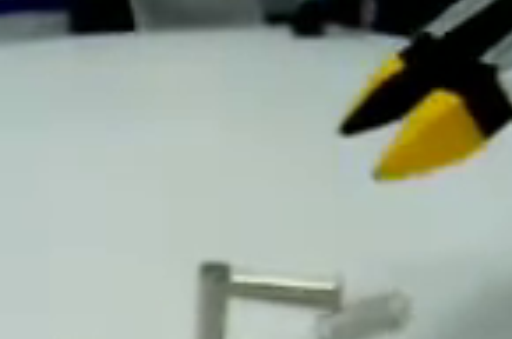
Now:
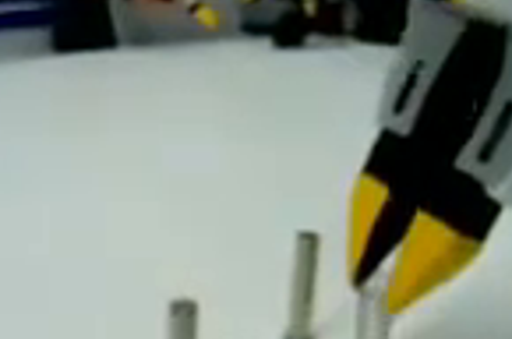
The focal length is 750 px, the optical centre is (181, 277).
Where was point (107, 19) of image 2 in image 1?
[126, 3]
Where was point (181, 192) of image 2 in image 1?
[202, 169]
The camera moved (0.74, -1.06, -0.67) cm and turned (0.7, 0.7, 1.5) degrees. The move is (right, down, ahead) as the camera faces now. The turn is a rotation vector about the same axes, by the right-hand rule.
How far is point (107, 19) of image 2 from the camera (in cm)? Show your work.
Match in image 1: (126, 3)
Lens distortion: too large to triangulate
Depth ≈ 153.9 cm
